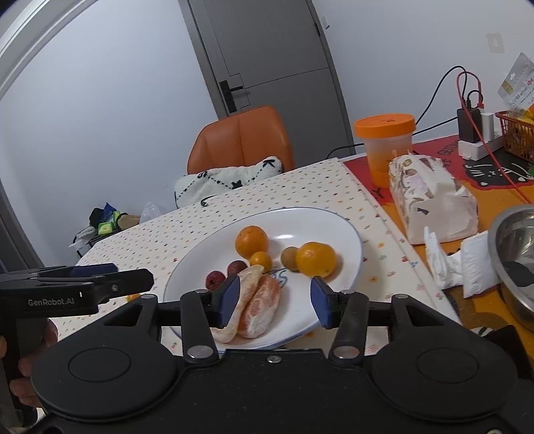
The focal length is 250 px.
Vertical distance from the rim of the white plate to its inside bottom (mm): 33
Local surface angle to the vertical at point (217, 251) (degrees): 46
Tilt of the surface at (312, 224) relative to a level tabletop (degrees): 46
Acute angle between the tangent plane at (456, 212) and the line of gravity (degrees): 14
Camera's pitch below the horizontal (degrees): 25
